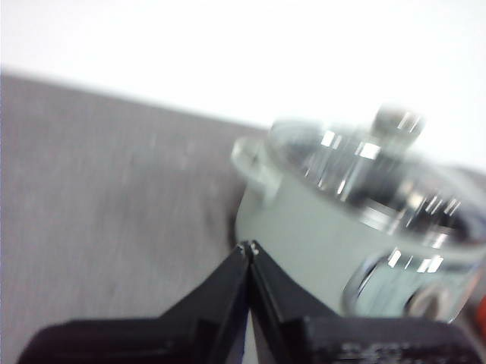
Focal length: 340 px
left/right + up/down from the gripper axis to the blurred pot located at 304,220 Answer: Right by 4.7 cm and down by 6.1 cm
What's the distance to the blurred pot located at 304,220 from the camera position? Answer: 29.3 cm
